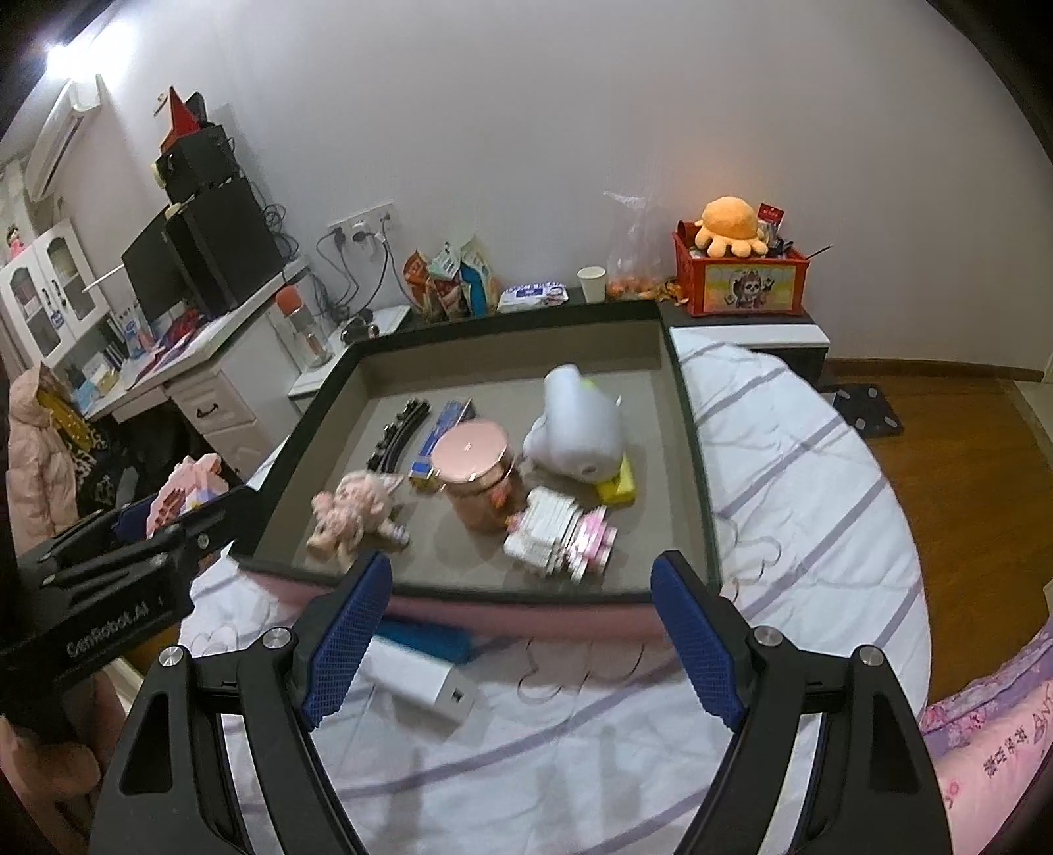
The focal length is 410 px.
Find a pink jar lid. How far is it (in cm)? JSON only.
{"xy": [469, 449], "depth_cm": 22.3}
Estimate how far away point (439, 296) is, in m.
1.076
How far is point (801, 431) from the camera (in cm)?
23.9
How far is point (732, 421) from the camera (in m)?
0.261
